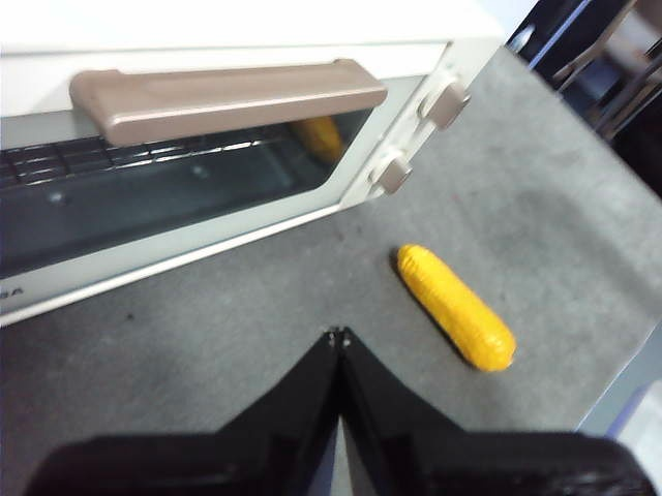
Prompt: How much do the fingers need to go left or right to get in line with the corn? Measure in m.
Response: 0.099 meters right.

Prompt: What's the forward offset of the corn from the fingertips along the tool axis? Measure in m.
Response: 0.253 meters.

